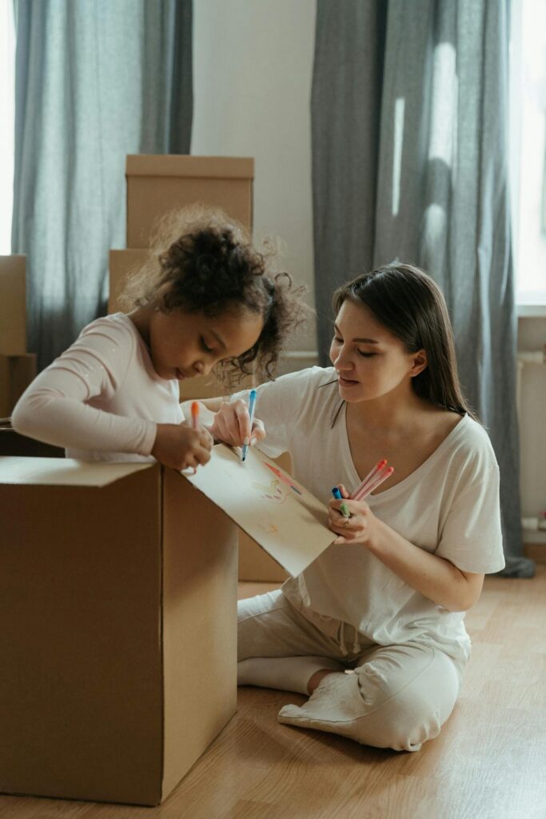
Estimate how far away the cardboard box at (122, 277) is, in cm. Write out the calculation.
Edges: (128, 248), (126, 312)
Real span ≈ 15.4 cm
Span in pixels = √((128 - 126)² + (312 - 248)²) = 64 px
Focal length ≈ 910 px
Distance from the camera = focal length × real span / span in pixels = 910 × 15.4 / 64 = 219.0 cm
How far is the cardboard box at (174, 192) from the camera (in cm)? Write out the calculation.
Edges: (126, 201), (253, 201)
Real span ≈ 31.3 cm
Span in pixels = 253 - 126 = 127 px
Distance from the camera = focal length × real span / span in pixels = 910 × 31.3 / 127 = 224.3 cm
